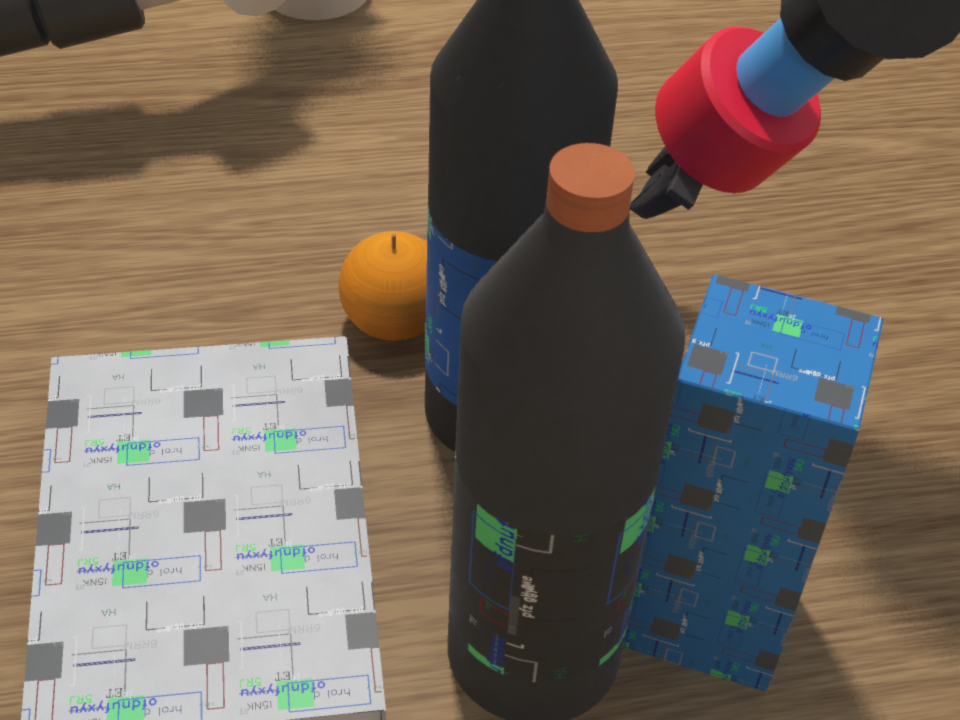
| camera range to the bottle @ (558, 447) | 0.55 meters |
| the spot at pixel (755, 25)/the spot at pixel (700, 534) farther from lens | the spot at pixel (755, 25) |
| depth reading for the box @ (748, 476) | 0.62 meters |
